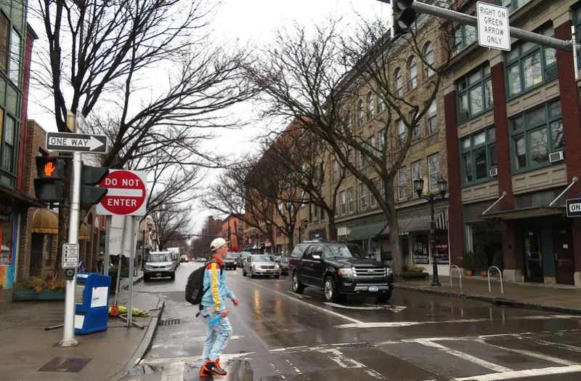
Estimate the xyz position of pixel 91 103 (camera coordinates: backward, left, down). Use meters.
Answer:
(-14.02, 6.05, -2.64)

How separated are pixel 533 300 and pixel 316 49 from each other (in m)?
13.8

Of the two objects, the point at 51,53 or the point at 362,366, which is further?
the point at 51,53

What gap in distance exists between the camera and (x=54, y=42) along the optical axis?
42.1ft

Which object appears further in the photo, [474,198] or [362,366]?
[474,198]

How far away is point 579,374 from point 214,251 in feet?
16.5

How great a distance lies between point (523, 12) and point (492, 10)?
13.7 meters

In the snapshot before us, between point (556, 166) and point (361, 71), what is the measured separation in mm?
9176

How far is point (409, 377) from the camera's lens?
5.88 m

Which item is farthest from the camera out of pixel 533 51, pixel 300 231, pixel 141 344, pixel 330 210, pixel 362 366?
pixel 300 231

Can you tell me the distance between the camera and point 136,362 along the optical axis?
6.91m

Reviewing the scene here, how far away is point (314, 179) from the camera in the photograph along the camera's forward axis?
132 feet

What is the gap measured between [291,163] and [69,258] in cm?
2508

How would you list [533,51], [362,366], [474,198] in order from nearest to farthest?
[362,366], [533,51], [474,198]

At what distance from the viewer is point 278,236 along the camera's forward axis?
7031 cm

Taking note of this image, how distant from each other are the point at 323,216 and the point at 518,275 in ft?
94.4

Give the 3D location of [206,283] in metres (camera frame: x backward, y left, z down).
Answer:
(-6.24, 1.13, 1.25)

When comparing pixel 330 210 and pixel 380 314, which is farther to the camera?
pixel 330 210

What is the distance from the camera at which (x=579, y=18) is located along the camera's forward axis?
57.7 ft

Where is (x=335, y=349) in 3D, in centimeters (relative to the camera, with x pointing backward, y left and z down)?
(-766, -74, 263)

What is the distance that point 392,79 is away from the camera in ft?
105

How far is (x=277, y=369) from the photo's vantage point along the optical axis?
6.46 m

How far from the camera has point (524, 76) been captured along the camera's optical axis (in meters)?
20.4
